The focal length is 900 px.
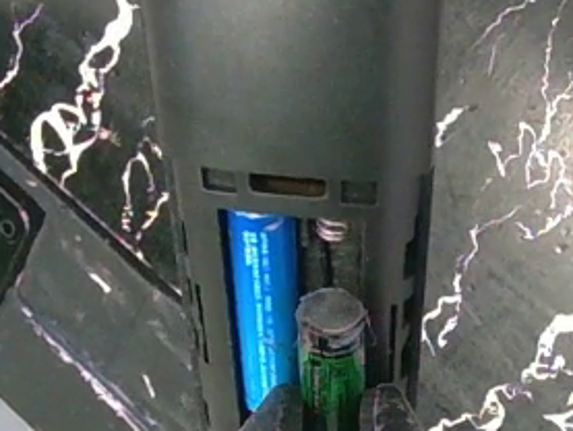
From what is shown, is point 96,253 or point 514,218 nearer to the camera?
point 514,218

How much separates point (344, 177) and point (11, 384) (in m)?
0.374

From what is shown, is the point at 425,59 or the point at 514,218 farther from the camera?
the point at 514,218

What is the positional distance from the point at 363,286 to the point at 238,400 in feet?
0.108

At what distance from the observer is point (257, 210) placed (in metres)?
0.127

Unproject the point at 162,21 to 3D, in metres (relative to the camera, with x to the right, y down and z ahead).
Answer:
(-0.015, -0.024, 0.117)

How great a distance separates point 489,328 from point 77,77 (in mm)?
192

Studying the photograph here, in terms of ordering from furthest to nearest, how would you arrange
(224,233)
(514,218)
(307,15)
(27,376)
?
(27,376)
(514,218)
(224,233)
(307,15)

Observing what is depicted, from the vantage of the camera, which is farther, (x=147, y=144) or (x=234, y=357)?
(x=147, y=144)

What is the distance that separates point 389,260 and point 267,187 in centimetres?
2.0

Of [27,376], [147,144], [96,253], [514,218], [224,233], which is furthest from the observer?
[27,376]

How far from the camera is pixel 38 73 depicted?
15.26 inches

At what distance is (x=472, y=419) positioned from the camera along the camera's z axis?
32.9 centimetres

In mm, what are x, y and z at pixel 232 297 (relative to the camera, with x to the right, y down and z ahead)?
(-8, 13, 138)

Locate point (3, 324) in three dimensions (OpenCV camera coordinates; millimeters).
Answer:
(-135, 53, 445)

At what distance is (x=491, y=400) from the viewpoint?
32.3 centimetres

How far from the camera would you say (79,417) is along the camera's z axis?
1.432 feet

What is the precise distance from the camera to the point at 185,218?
0.438ft

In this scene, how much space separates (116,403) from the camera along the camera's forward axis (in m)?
0.422

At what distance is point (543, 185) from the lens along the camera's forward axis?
0.292 m

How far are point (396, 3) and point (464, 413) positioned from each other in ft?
0.819

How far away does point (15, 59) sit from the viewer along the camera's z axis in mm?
391

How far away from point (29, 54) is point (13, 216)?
7.3 cm
